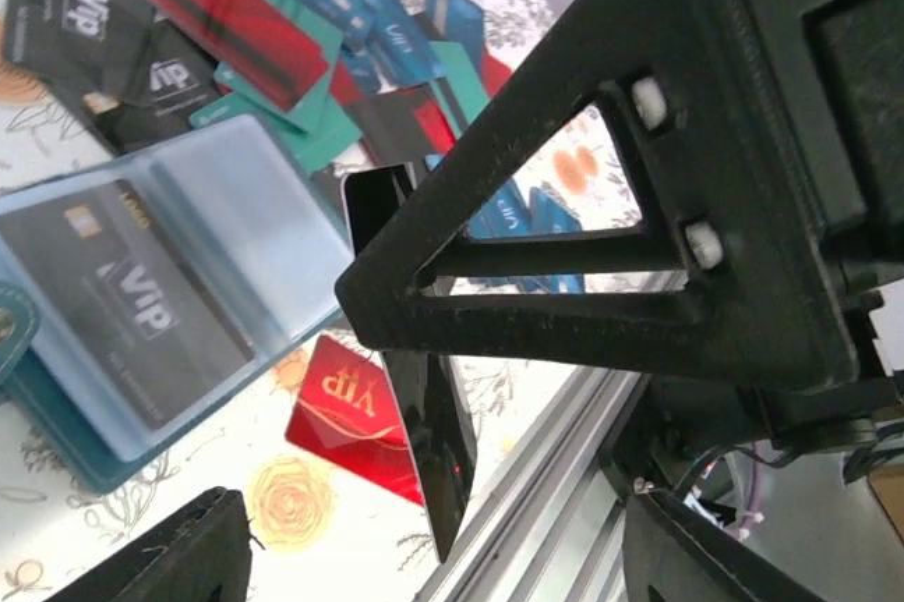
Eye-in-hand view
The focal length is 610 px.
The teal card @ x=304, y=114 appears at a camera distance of 30.9 centimetres.
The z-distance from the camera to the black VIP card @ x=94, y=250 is 20.9 centimetres.
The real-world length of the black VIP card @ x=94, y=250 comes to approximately 8.6 centimetres.
